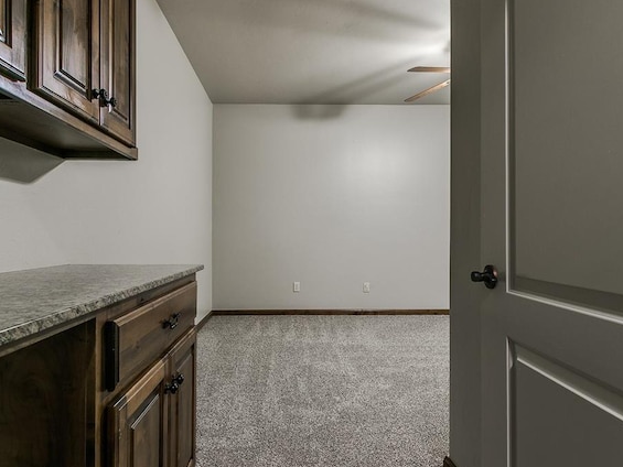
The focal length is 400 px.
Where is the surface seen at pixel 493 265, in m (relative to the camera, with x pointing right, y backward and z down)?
(0.50, -1.10, 0.09)

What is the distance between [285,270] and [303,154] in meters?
1.46

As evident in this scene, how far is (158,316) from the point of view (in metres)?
1.13

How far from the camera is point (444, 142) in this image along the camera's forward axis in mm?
5083

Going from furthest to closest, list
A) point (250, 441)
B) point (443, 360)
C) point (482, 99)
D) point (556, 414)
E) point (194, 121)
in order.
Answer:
point (194, 121)
point (443, 360)
point (250, 441)
point (482, 99)
point (556, 414)

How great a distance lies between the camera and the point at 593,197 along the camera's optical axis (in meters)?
0.74

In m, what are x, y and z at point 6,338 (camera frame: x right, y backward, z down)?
(-0.42, -0.55, 0.14)

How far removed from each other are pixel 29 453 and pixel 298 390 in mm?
1919

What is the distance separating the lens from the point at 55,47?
1.01 m

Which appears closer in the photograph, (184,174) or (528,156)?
(528,156)

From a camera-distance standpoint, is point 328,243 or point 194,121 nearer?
point 194,121

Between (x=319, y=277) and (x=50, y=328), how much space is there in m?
4.41

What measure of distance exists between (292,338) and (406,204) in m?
2.32

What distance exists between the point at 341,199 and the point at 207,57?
226 cm

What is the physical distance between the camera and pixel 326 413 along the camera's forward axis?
2216 mm

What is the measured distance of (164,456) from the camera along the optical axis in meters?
1.18

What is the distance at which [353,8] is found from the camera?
2.83 meters

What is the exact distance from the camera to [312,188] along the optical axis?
500 centimetres

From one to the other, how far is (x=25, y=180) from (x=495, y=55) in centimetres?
155

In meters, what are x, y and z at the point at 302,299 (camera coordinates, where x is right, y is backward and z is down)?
(-0.11, -5.01, 0.82)

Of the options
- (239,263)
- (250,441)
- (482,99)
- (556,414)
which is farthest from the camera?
(239,263)

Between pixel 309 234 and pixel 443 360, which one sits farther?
pixel 309 234

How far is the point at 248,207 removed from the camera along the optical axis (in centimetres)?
497
